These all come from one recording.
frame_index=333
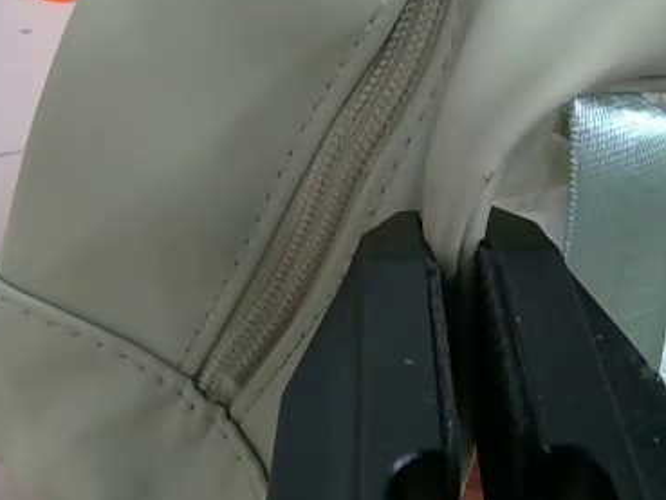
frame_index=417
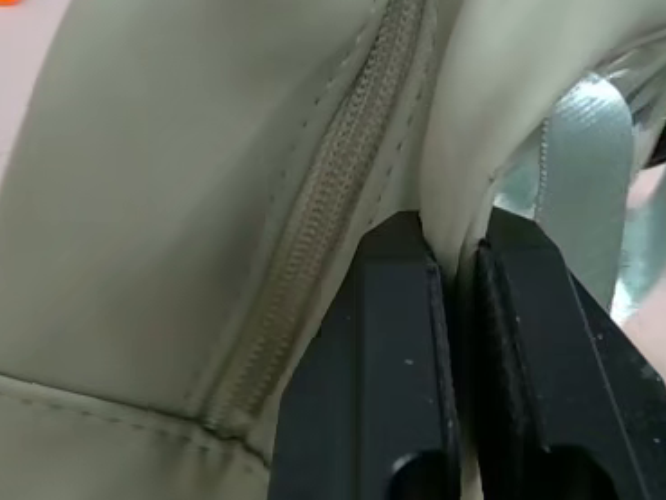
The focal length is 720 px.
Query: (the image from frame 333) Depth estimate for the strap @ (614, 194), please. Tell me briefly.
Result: 10.2 centimetres or so.
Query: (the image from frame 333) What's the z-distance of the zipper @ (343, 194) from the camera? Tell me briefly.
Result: About 10.8 centimetres from the camera.
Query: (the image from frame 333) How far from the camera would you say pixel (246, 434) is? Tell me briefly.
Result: Maybe 11.8 centimetres.
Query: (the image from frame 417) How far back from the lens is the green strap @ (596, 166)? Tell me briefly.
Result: I'd estimate 10.0 centimetres.
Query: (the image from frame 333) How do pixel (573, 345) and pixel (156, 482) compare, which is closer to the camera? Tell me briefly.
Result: It looks like pixel (573, 345) is nearer.
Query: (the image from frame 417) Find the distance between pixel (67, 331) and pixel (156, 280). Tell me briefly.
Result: Close to 1.5 centimetres.
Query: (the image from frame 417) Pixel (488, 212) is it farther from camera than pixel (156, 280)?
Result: No
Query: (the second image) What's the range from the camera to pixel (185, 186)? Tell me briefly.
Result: Around 10.4 centimetres.
